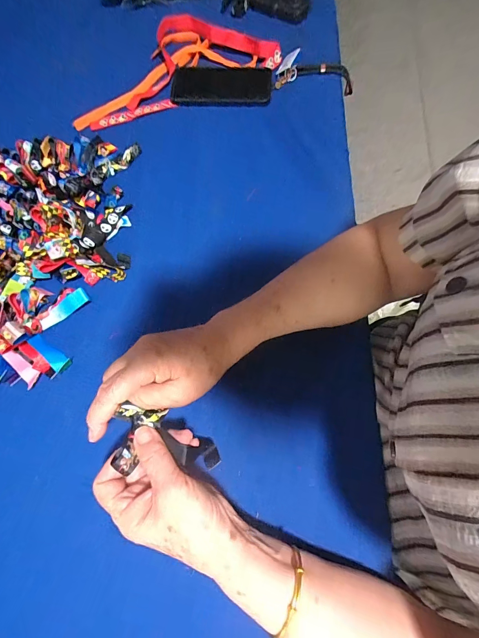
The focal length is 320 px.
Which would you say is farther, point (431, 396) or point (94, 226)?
point (94, 226)

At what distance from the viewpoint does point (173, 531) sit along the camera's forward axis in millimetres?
246

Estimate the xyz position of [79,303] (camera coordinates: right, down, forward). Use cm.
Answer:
(-20.7, -1.9, 40.6)

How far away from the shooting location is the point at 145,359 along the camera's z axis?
0.283m

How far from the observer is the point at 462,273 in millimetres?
219

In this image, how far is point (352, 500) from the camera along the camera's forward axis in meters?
0.341

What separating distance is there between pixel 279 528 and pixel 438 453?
0.199 m

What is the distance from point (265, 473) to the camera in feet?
1.138

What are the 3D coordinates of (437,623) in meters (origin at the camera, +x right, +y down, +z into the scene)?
(0.170, 0.263, 0.276)

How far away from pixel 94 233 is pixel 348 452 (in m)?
0.425

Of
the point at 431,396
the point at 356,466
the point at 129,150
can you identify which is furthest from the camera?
the point at 129,150

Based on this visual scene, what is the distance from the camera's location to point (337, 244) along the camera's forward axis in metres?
0.364

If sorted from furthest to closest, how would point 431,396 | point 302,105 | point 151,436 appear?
point 302,105 → point 151,436 → point 431,396

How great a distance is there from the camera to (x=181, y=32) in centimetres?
59.4

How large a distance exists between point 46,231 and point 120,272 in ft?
0.348

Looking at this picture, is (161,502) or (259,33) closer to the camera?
(161,502)

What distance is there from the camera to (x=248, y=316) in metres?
0.330

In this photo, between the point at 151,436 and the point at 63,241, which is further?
the point at 63,241

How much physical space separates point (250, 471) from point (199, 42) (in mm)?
712

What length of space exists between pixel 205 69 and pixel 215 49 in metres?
0.063

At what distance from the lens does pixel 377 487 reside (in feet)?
1.145

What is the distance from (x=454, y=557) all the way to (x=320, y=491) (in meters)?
0.164

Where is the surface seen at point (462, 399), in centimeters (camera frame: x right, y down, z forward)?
(14.0, 5.1, 20.5)
